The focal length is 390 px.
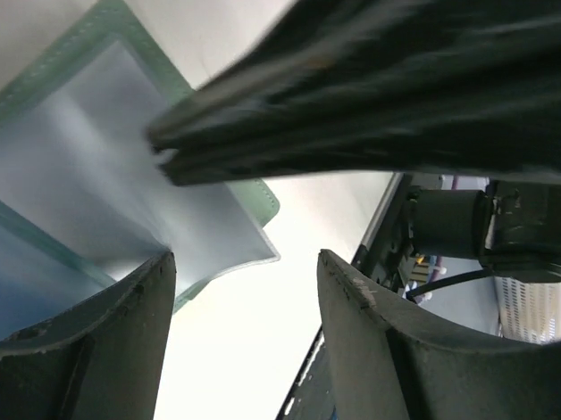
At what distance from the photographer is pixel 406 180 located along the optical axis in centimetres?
37.5

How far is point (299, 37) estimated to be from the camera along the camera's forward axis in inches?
3.17

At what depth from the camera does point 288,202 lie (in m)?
0.241

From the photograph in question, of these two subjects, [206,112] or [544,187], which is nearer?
[206,112]

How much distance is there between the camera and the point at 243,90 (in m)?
0.064

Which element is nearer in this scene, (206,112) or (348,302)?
(206,112)

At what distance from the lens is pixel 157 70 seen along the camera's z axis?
0.163 meters

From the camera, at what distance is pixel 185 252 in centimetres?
17.8

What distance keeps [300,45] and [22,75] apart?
99mm

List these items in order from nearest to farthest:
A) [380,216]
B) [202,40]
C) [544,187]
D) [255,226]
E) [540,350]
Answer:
1. [540,350]
2. [202,40]
3. [255,226]
4. [544,187]
5. [380,216]

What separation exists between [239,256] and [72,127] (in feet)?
0.347

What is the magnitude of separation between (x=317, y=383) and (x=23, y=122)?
0.240m

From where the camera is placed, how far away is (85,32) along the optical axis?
137mm

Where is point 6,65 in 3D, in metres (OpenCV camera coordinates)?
(-0.088, -0.047, 0.117)

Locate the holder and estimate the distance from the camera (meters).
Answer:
(44, 218), 0.128 meters

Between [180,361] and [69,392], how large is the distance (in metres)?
0.128

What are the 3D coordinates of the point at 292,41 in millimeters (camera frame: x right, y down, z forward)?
(2, -35, 81)

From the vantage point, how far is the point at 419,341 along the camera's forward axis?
2.54 inches
